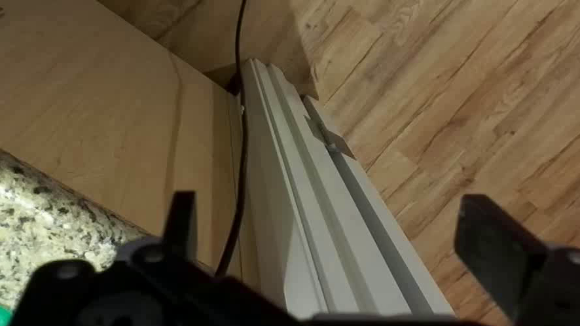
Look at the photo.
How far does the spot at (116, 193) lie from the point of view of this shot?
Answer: The camera is 422 mm from the spot at (116, 193).
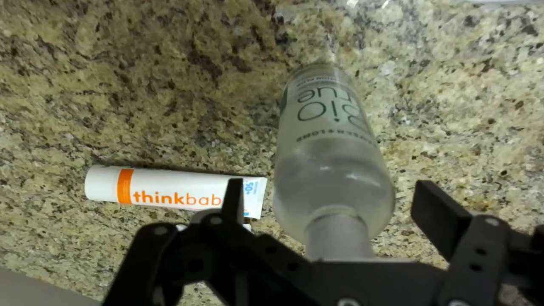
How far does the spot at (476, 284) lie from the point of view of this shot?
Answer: The camera is 77 mm from the spot at (476, 284).
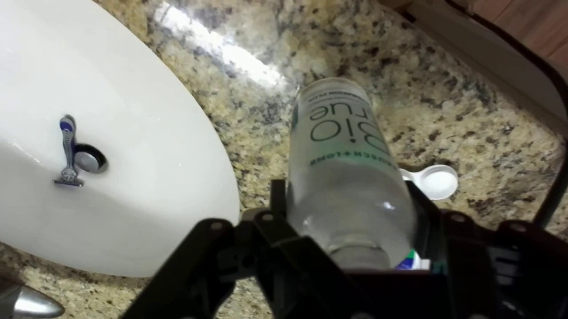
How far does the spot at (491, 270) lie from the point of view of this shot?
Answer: The camera is 89 mm from the spot at (491, 270).
